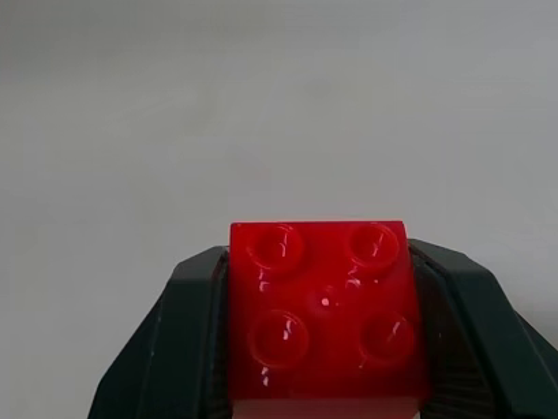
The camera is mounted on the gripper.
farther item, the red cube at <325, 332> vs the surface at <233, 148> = the surface at <233, 148>
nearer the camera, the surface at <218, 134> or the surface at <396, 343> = the surface at <396, 343>
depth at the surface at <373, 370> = 3 in
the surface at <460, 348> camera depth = 3 in
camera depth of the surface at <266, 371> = 3 in
